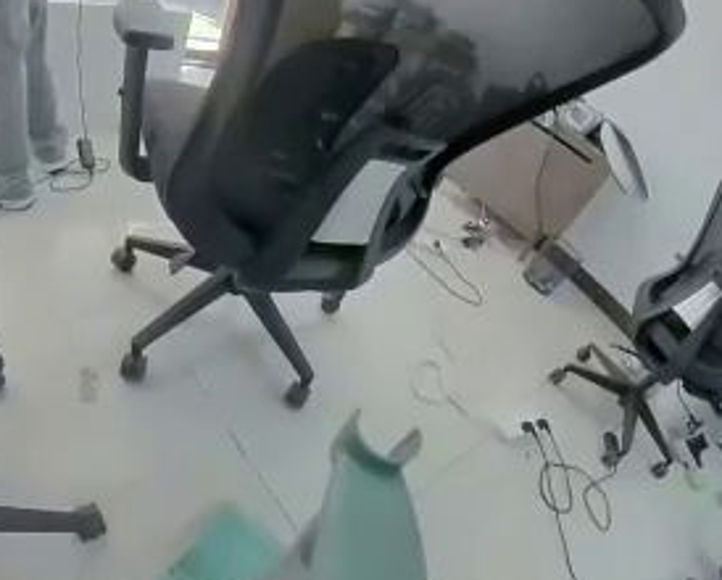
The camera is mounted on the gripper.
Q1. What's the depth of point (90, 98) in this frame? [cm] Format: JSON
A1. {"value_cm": 192.2}

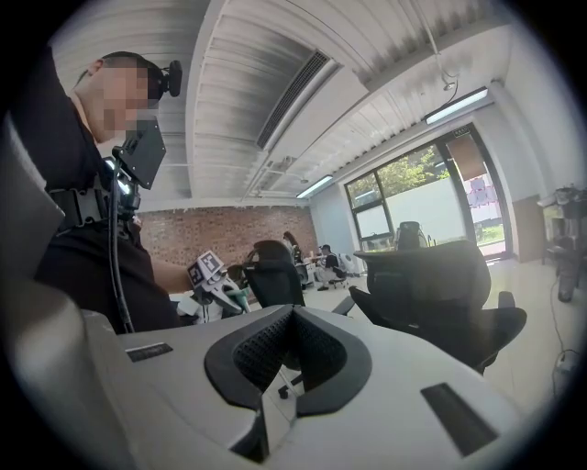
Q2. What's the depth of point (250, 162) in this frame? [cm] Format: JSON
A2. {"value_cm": 316.4}

